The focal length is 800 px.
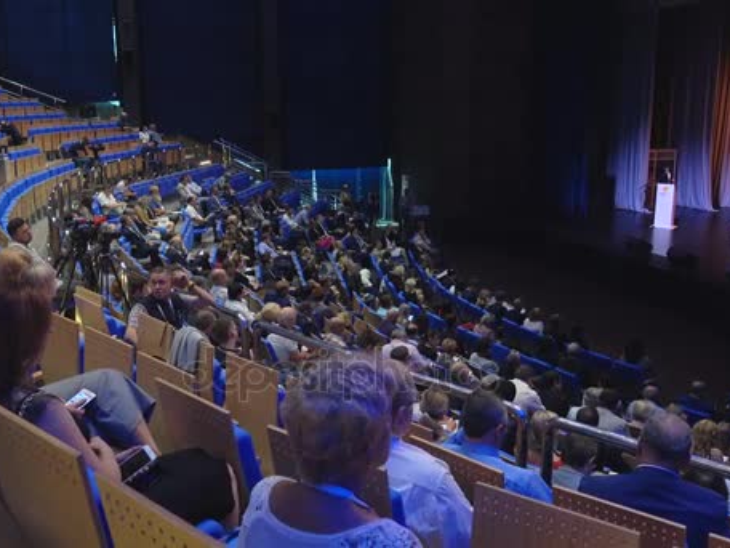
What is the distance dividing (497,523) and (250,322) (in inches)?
104

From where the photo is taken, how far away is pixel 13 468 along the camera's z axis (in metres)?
1.68

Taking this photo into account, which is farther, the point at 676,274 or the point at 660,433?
the point at 676,274

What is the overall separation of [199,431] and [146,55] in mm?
17470

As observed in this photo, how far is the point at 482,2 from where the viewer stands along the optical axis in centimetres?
1538

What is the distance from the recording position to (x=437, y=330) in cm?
794

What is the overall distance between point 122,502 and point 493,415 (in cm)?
145

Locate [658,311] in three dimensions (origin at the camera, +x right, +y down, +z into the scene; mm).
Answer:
(3890, 499, 10739)

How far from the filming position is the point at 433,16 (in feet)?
54.2

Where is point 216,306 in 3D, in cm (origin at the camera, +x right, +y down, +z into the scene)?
(-85, 19, 457)

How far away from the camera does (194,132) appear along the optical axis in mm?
18732

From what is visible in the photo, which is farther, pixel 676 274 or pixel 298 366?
pixel 676 274

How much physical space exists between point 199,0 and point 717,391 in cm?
1451

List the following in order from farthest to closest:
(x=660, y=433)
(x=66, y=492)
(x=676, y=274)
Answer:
(x=676, y=274)
(x=660, y=433)
(x=66, y=492)

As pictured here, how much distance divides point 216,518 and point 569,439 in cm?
190

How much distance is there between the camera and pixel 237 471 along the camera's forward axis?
2040mm

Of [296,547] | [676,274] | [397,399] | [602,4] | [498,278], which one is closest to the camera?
[296,547]

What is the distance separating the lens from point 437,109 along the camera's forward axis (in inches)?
657

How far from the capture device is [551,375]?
5580 mm

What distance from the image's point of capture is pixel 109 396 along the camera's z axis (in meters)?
2.17

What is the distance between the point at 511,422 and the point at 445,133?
13006 millimetres

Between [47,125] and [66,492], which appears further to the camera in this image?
[47,125]

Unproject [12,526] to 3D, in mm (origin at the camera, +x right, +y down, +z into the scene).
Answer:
(-826, 590, 1852)
